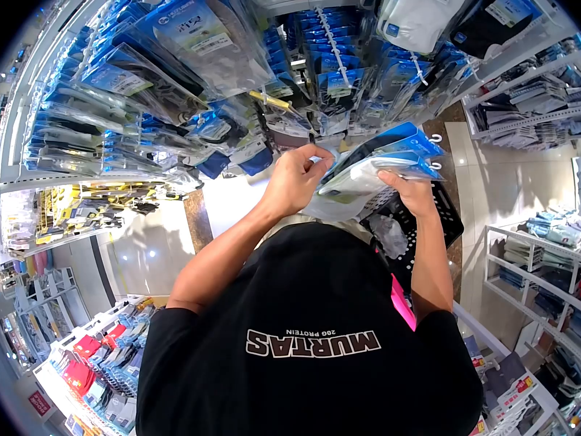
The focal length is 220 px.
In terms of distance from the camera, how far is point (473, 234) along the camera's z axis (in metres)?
1.396

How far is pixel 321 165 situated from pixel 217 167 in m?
0.624

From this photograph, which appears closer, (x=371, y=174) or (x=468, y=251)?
(x=371, y=174)

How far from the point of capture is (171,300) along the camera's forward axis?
1.017 feet

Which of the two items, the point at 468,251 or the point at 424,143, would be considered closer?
the point at 424,143

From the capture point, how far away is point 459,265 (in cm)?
145.7

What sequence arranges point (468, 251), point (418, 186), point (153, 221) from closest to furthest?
point (418, 186) → point (468, 251) → point (153, 221)

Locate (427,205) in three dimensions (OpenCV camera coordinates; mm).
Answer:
(233, -25, 327)

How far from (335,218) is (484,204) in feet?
5.805

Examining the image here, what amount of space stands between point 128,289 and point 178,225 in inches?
59.01

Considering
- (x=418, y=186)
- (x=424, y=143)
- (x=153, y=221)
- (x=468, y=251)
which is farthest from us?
(x=153, y=221)

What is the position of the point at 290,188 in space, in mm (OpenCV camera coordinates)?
(0, -39, 297)

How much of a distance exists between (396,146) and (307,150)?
131 mm

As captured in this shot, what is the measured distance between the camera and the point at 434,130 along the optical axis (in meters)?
1.273

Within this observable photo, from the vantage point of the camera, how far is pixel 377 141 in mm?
295

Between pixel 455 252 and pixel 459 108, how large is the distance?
3.979ft

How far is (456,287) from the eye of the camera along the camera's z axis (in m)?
1.473

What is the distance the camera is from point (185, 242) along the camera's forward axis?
177.6 cm

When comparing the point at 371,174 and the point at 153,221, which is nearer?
the point at 371,174

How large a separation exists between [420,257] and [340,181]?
21.4cm

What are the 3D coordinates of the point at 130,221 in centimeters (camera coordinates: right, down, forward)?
(-174.5, 0.8, 195.5)

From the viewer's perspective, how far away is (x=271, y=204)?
0.989 feet

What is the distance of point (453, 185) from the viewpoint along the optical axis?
135.4cm
